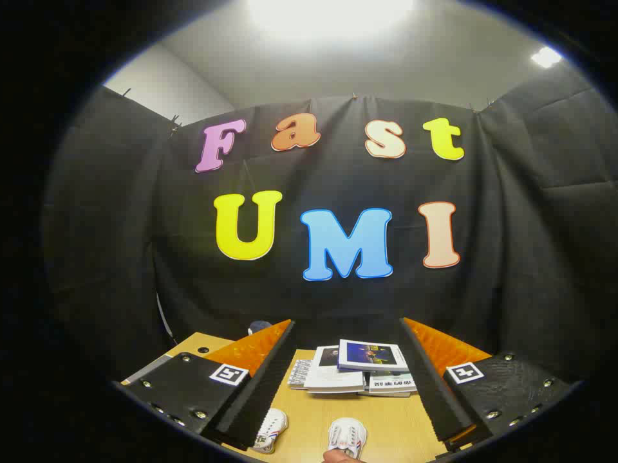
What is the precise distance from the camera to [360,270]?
78.8cm

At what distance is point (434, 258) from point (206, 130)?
4.965 feet

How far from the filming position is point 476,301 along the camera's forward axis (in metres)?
0.63

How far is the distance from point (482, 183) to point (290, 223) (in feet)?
2.90

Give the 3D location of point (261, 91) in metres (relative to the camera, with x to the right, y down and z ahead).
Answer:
(-0.472, -1.330, 1.364)

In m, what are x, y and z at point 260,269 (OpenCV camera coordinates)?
(-0.212, 0.183, 0.874)

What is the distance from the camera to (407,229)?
0.77 meters

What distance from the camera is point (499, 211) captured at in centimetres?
62.1

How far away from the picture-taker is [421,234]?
0.76 metres

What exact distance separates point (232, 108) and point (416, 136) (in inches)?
56.30

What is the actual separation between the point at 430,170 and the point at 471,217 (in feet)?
0.98

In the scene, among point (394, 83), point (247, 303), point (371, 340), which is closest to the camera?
point (371, 340)

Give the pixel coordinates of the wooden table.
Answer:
(394, 424)

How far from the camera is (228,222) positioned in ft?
3.08

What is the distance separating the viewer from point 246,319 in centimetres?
85.9

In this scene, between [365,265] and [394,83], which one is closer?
[365,265]

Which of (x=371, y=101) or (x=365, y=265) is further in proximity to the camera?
(x=371, y=101)

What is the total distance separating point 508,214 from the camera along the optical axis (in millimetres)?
588
